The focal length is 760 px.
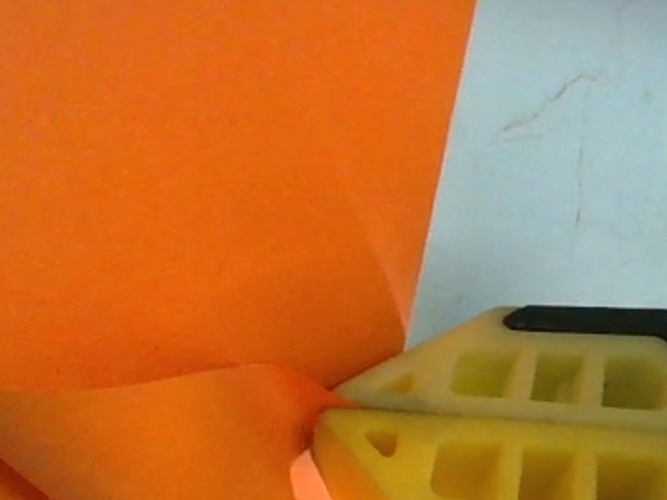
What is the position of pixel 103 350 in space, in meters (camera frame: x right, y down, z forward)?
(-0.031, 0.014, 0.102)

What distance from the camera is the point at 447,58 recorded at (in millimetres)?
143

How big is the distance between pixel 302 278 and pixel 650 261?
14.9cm

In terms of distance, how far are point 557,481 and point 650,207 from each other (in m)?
0.139

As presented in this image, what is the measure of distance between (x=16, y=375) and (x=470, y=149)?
0.097 meters

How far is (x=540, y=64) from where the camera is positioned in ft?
0.547

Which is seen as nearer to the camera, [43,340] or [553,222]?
[43,340]

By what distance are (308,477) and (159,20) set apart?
7.6 cm

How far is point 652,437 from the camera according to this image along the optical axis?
10.9 cm

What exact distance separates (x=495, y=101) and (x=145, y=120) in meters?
0.082

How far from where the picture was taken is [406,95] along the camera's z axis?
5.39 inches

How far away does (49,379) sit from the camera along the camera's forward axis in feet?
0.319

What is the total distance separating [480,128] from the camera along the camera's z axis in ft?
0.509

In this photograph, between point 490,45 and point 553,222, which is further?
point 553,222

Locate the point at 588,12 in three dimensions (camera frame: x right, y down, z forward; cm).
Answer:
(5.9, -5.5, 17.7)

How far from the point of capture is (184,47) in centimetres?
10.4

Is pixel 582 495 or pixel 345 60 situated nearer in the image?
pixel 582 495

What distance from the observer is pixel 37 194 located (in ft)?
0.304

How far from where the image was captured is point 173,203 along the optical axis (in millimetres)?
106

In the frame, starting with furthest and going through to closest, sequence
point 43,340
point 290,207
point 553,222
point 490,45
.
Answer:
1. point 553,222
2. point 490,45
3. point 290,207
4. point 43,340

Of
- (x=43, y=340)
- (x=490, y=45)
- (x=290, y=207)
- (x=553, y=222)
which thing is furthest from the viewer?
(x=553, y=222)

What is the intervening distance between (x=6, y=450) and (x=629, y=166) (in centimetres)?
17.6

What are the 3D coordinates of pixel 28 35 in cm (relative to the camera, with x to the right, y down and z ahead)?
(-3.5, -2.4, 8.9)
